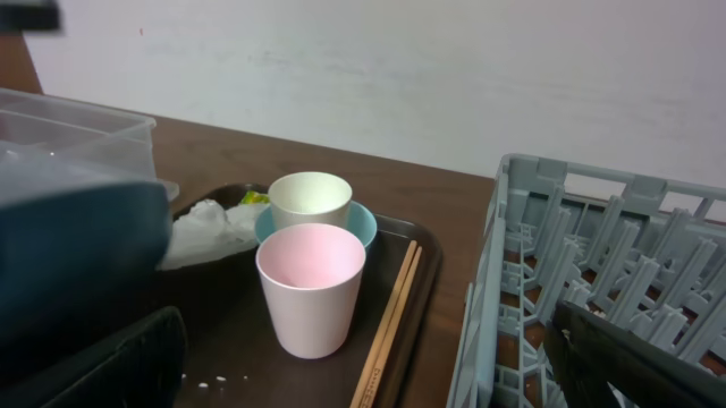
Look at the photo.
**Question:** If you stood where the camera is, facing the same way, which way, left or right, would you turn your head to look straight at the black tray at pixel 212,289?
**Answer:** left

**Question:** If someone wants to set a spoon beside the white cup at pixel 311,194 on the same side as the gripper, which side, right or left, in the camera's view should they use?
**Answer:** right

**Question:** Would the right arm have the shorter reach to the black tray at pixel 212,289, if arms stood at the photo's left and right edges?
**Answer:** no

